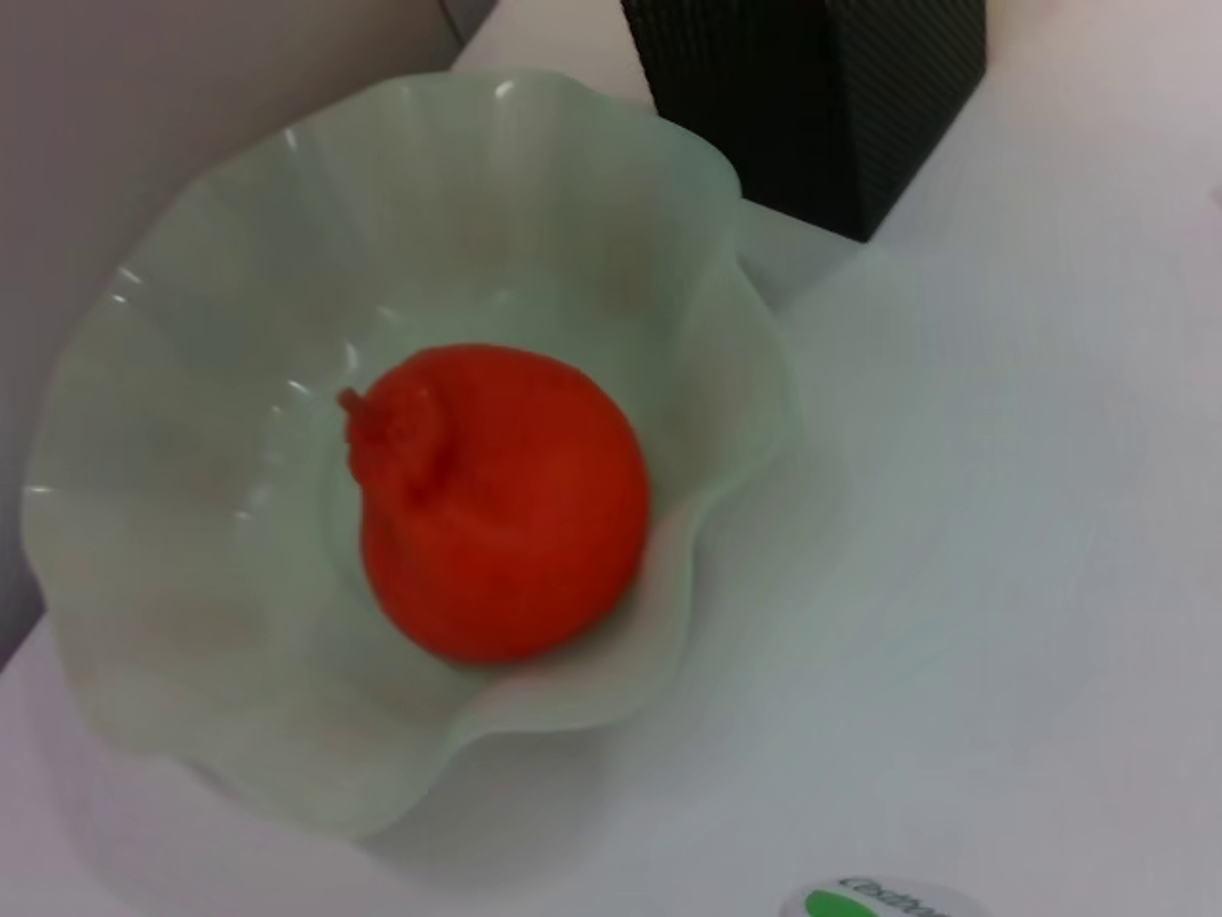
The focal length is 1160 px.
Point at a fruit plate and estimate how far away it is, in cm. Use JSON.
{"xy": [524, 211], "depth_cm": 35.5}
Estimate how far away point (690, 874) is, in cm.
28.2
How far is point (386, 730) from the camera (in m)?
0.30
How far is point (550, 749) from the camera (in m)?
0.31
